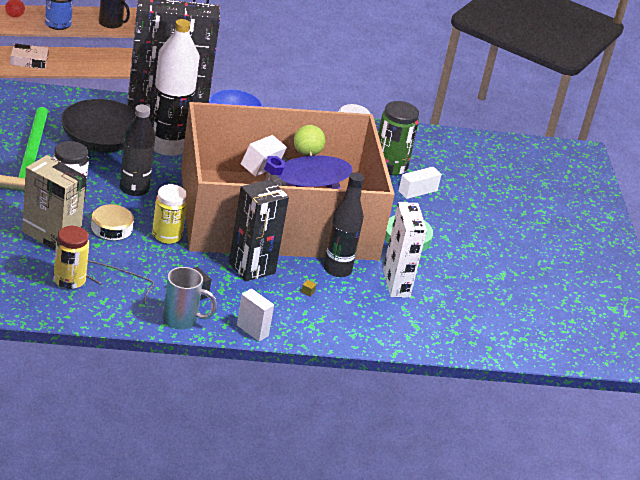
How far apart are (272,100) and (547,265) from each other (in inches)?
79.79

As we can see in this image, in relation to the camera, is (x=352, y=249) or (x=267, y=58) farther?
(x=267, y=58)

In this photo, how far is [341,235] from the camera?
3264 millimetres

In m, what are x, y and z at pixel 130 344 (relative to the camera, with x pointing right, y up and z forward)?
(-0.359, -0.198, 3.076)

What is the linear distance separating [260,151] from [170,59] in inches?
10.97

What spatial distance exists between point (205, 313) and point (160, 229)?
0.236m

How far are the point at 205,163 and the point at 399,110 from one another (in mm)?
445

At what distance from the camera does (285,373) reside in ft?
13.939

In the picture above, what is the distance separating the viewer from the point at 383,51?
18.709 ft

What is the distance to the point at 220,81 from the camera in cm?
537.0

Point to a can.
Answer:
(112, 222)

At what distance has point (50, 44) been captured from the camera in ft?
17.680

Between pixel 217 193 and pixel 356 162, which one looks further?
pixel 356 162

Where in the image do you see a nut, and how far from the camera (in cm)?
[274, 165], 336.8 cm

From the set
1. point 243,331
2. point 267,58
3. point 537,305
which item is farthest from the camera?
point 267,58

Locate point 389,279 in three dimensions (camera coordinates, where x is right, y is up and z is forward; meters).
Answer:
(0.142, -0.081, 3.311)

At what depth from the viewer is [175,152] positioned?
3581 mm

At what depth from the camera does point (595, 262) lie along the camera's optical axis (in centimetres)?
350.9

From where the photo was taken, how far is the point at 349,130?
139.31 inches
